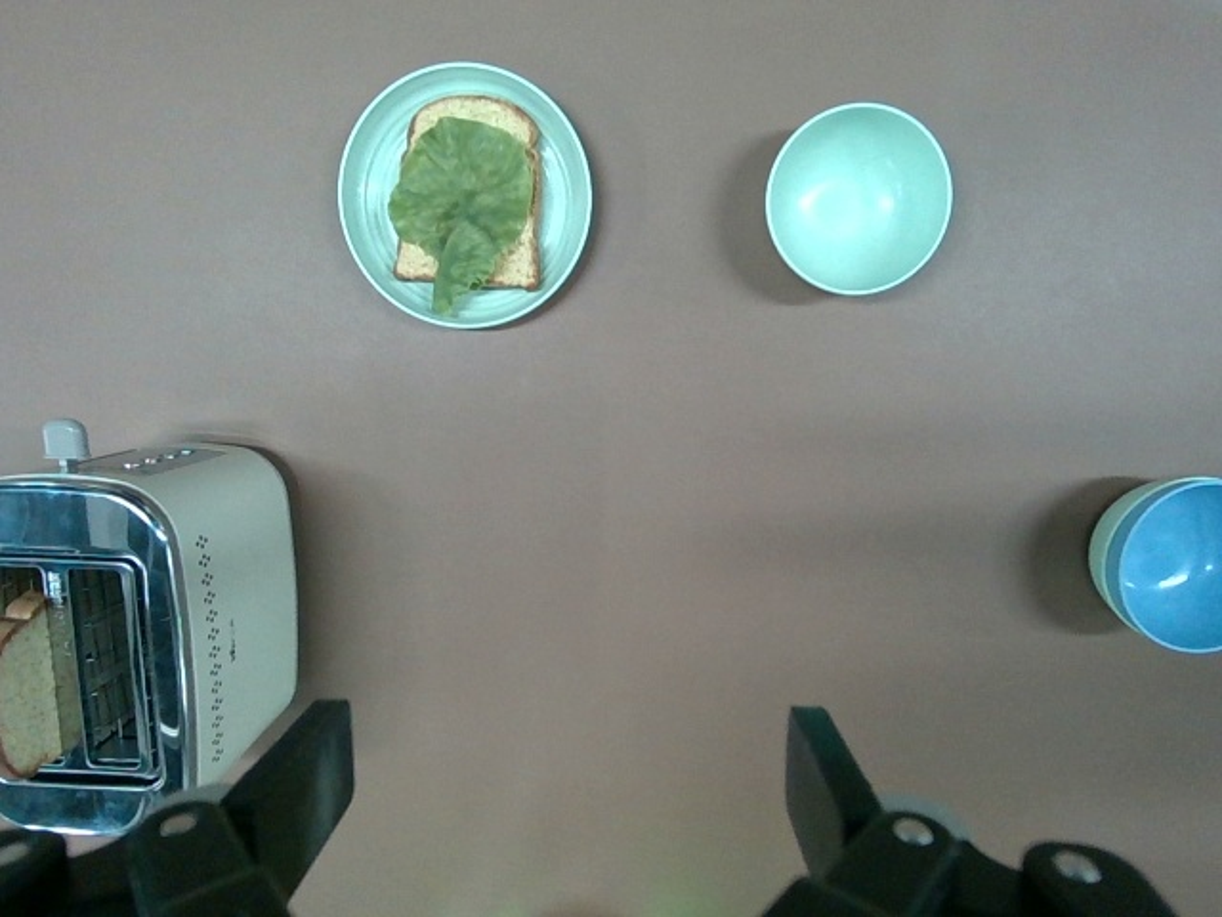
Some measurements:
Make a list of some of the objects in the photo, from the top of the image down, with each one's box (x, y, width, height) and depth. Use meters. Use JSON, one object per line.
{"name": "mint green plate", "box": [338, 63, 254, 266], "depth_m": 0.585}
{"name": "bread slice", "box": [393, 96, 149, 194], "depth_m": 0.581}
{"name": "mint green bowl", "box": [766, 103, 187, 193], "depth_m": 0.581}
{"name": "green lettuce leaf", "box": [388, 117, 147, 198], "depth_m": 0.568}
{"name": "silver toaster", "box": [0, 420, 298, 415], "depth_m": 0.473}
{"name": "mint green bowl", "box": [1088, 476, 128, 151], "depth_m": 0.579}
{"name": "blue bowl", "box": [1092, 478, 130, 175], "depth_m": 0.610}
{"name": "bread slice", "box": [0, 592, 82, 187], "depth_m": 0.474}

